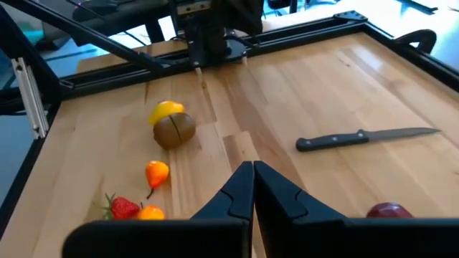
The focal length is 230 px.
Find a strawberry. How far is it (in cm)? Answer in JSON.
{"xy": [123, 210], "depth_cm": 28.7}
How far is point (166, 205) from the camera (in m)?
0.311
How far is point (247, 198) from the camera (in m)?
0.068
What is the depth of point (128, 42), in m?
0.664
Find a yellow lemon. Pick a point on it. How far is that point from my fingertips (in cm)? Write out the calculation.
Where the fingertips would meet: pixel (256, 168), depth ≈ 10.9 cm
Yellow lemon: pixel (168, 107), depth ≈ 38.6 cm
Forward = object depth - fingertip depth = 38.6 - 10.9 = 27.7 cm
Right of the fingertips ≈ -12.1 cm
Down from the fingertips ≈ -5.4 cm
Straight-line distance = sqrt(forward^2 + right^2 + down^2) = sqrt(27.7^2 + (-12.1)^2 + (-5.4)^2) = 30.7 cm
